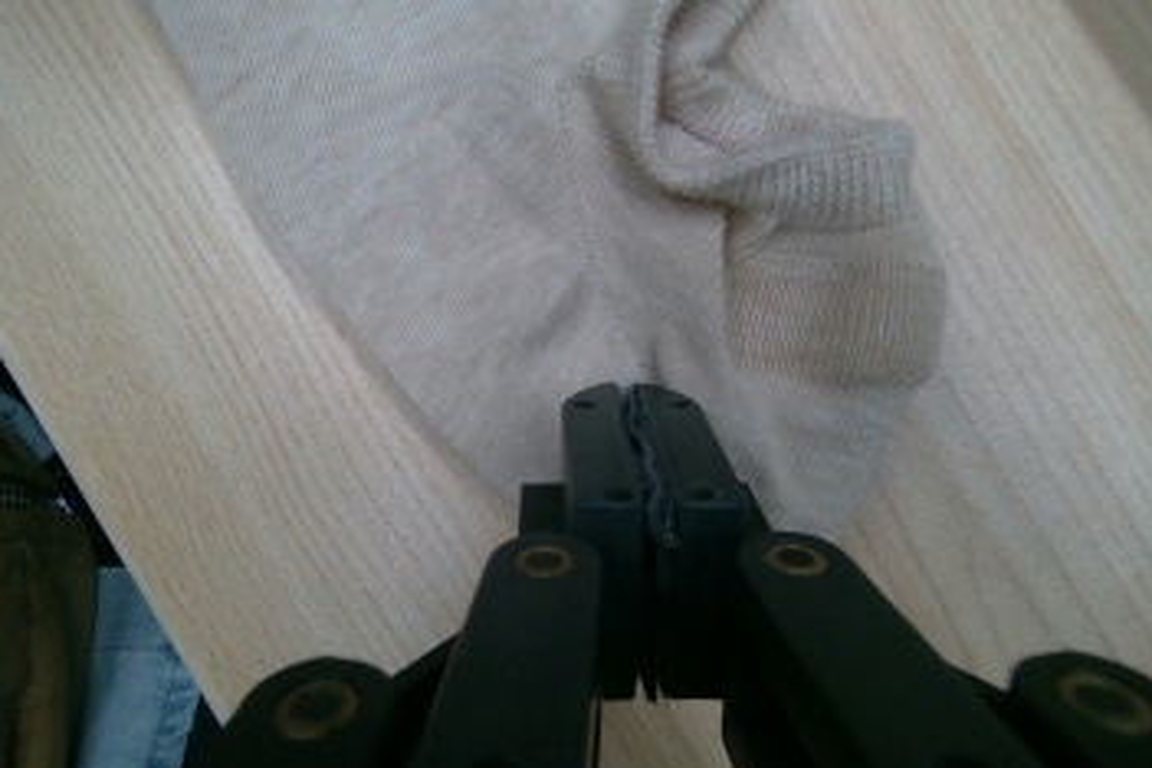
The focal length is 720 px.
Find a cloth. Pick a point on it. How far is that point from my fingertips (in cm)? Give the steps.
Where the fingertips would meet: pixel (619, 435), depth ≈ 11.2 cm
Cloth: pixel (566, 218), depth ≈ 11.4 cm
Forward = object depth - fingertip depth = 11.4 - 11.2 = 0.2 cm
Right of the fingertips ≈ -0.8 cm
Down from the fingertips ≈ -3.4 cm
Straight-line distance = √(forward² + right² + down²) = √(0.2² + (-0.8)² + (-3.4)²) = 3.5 cm
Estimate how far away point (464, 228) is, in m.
0.12
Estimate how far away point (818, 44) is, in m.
0.11
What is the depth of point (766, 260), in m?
0.11
